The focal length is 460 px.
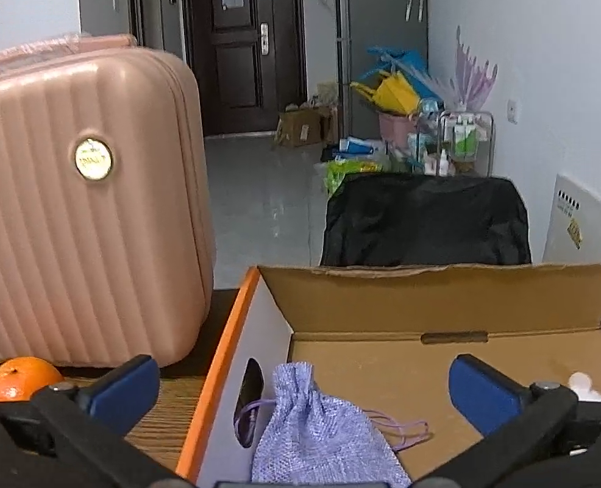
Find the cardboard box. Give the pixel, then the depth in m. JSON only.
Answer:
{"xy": [455, 292], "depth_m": 0.340}

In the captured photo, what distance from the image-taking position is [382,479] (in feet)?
0.688

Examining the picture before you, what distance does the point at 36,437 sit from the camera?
0.261 feet

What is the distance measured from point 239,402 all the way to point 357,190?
89.7 cm

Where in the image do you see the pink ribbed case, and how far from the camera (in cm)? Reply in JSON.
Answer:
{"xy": [34, 229], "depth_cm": 26.7}

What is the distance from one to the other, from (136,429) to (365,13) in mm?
2733

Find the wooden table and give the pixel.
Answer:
[167, 406]

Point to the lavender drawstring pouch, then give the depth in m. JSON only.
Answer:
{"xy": [323, 434], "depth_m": 0.234}

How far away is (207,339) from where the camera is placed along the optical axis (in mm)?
379

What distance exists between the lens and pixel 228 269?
83.74 inches

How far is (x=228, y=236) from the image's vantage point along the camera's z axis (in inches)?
96.40

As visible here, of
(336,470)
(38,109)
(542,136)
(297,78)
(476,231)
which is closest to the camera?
(336,470)

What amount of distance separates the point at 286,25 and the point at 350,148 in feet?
6.997

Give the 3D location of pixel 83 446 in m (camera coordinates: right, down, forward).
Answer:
(-0.039, 0.036, 0.069)

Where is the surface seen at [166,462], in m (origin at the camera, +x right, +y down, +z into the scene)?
(-0.086, 0.139, 0.258)

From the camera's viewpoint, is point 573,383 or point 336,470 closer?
point 336,470

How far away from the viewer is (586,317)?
339 millimetres

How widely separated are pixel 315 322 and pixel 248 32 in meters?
4.348

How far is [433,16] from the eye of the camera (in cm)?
239.4

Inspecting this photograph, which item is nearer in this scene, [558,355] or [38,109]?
[38,109]

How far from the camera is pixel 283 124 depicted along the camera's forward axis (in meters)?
4.002
